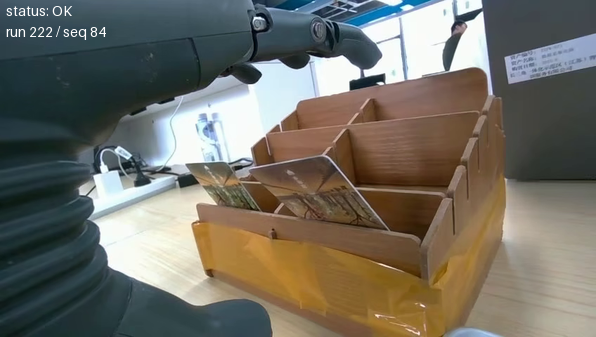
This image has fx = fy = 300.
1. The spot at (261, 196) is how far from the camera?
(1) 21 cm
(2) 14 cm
(1) 21 cm
